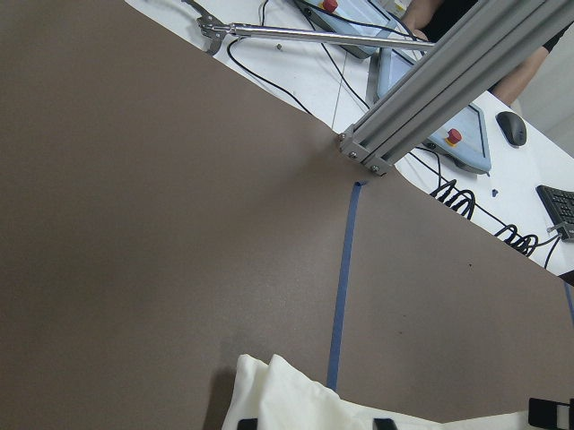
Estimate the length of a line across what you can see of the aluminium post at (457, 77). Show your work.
Physical size ≈ 6.5 cm
Edges: (433, 47), (475, 98)
Size in pixels = √((475 - 433)² + (98 - 47)²) = 66 px
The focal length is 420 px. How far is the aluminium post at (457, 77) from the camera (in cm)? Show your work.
Distance = focal length · physical size / size in pixels = 420 · 6.5 / 66 = 41.4 cm
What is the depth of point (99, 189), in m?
0.319
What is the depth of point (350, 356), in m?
0.365
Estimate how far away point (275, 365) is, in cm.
29.5
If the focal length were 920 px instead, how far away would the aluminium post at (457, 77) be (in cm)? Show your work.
Distance = focal length · physical size / size in pixels = 920 · 6.5 / 66 = 90.6 cm
